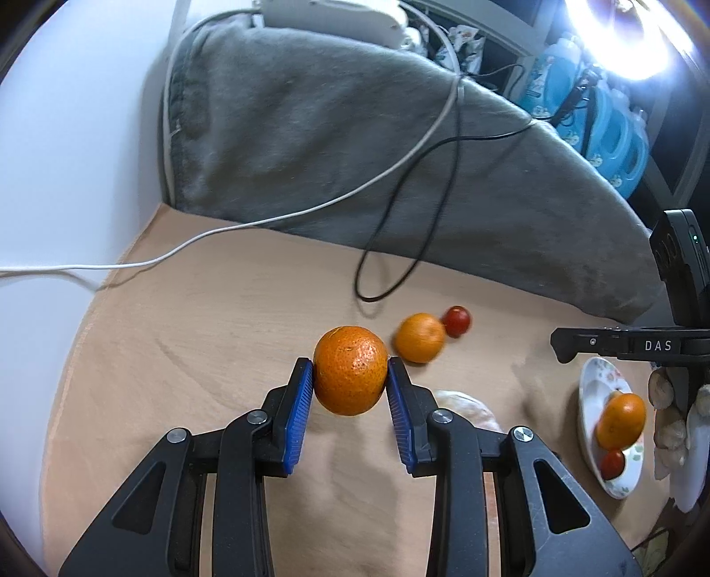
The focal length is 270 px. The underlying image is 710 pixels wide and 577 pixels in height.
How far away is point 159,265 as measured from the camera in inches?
7.50

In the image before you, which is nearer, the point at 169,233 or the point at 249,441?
the point at 249,441

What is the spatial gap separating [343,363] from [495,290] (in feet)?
0.844

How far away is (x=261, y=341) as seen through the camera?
0.177 metres

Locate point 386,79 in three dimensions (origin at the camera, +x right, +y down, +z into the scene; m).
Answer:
(0.027, -0.160, 0.155)

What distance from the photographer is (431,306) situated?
24.4 centimetres

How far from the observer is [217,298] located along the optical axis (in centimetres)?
18.9

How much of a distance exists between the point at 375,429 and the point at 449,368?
82 millimetres

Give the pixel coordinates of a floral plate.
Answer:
(592,413)

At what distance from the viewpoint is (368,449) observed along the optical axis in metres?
0.147

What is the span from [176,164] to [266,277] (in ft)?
0.463

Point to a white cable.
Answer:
(133, 264)

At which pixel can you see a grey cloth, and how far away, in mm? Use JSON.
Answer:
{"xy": [355, 147], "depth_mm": 201}

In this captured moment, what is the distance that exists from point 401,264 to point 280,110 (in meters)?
0.184

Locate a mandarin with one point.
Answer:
(620,420)

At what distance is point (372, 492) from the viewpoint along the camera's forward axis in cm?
12.9

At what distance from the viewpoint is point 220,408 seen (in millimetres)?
139

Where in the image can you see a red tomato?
(612, 464)

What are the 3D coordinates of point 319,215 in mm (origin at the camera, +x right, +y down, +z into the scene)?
(-30, -77, 252)

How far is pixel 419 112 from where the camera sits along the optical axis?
17.4 centimetres

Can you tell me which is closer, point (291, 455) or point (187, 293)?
point (291, 455)

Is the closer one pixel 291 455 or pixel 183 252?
pixel 291 455
